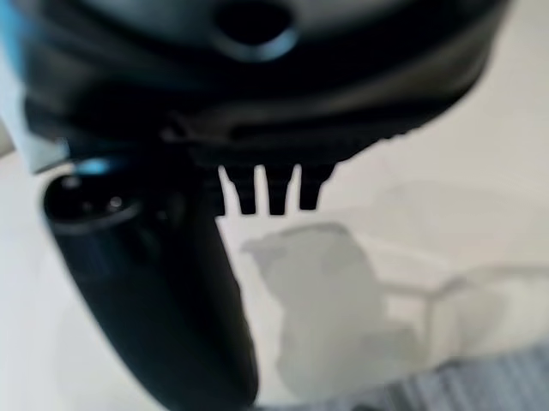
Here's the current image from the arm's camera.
Ranking the spot at <295, 393> and the spot at <303, 37> by distance from the camera, which comes out farther?
spot at <295, 393>
How much further from the lens than the spot at <416, 80> is the spot at <510, 20>? I need it in cm.
17.9
what depth is the spot at <283, 251> at
I need it in cm.
22.9
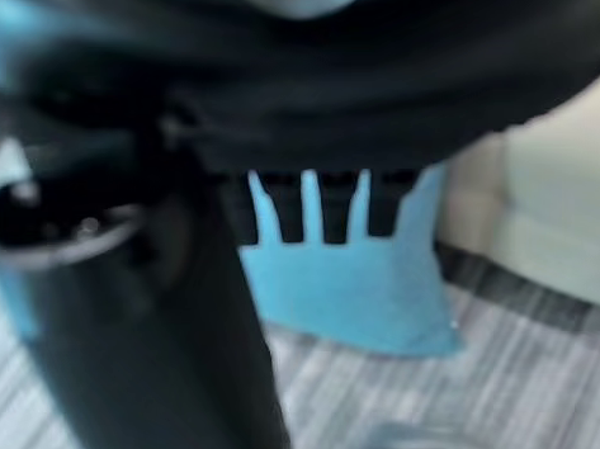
Ranking the spot at <332, 293> and the spot at <171, 231> by distance from the camera, which comes out farther?
spot at <332, 293>
How much further from the lens than the spot at <199, 335> is the spot at <401, 405>? I need it in cm.
48.0
what depth is the spot at <232, 136> at
I need it in cm.
6.6
